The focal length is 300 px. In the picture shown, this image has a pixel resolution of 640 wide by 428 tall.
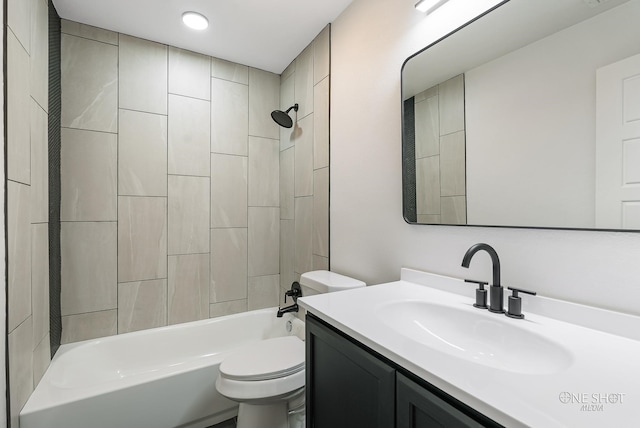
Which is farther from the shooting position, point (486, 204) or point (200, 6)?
point (200, 6)

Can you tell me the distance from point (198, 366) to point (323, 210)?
3.83 feet

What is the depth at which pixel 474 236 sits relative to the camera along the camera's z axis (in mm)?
1087

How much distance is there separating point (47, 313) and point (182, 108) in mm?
1525

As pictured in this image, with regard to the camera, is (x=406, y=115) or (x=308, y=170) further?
(x=308, y=170)

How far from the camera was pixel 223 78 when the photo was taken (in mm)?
2357

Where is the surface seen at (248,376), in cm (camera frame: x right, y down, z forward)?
(-34, 77, 139)

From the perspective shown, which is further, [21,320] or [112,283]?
[112,283]

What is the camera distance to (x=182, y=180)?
2207 mm

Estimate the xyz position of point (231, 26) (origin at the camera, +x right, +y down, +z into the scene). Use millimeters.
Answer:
(-577, -1223, 1929)

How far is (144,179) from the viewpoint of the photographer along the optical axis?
6.83 feet

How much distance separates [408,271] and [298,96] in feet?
5.36

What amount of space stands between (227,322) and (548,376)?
7.11 ft

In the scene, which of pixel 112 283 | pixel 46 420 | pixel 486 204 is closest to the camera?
pixel 486 204

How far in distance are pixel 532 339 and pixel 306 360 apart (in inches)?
27.5

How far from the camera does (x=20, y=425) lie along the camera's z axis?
1.25 metres

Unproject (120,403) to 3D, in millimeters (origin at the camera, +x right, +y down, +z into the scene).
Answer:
(-973, 925, 1442)

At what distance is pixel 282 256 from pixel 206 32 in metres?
1.75

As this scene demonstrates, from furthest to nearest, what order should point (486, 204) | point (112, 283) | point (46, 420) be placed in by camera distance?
1. point (112, 283)
2. point (46, 420)
3. point (486, 204)

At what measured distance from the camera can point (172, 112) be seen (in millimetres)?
2166

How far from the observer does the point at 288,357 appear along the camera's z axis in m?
1.56

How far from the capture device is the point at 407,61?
1.33m

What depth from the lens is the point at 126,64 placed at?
2.02 m
